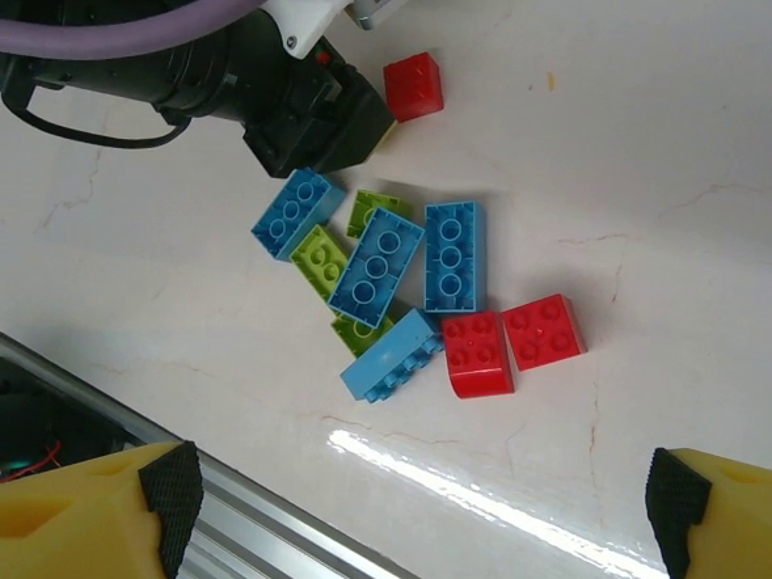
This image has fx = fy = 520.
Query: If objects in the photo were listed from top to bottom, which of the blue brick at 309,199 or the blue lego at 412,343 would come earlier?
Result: The blue brick
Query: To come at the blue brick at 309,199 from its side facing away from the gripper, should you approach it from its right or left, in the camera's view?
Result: Left
